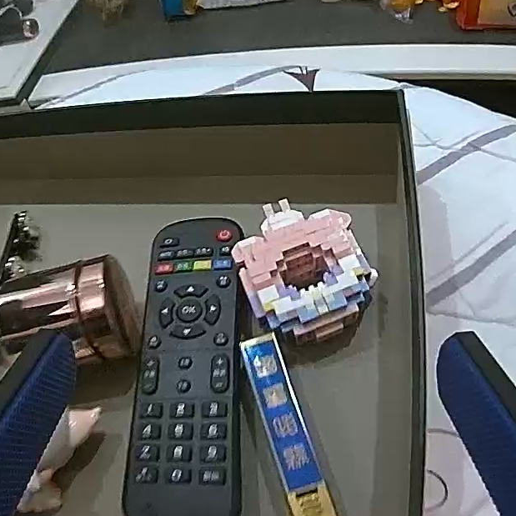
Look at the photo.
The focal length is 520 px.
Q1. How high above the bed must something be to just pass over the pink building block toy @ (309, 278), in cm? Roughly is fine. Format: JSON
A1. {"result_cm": 3}

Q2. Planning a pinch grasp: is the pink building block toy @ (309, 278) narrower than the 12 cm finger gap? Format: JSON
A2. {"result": true}

